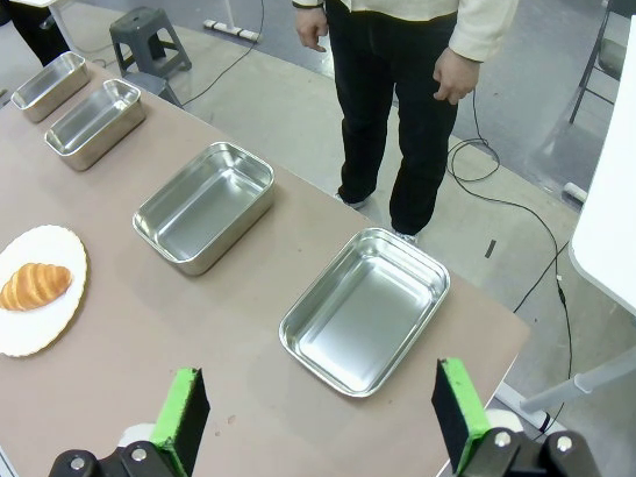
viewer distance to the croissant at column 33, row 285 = 50 centimeters
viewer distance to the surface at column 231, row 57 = 233 centimeters
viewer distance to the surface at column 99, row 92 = 71 centimeters
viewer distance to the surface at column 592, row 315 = 135 centimeters
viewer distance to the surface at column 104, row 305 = 52 centimeters
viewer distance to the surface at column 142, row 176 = 64 centimeters
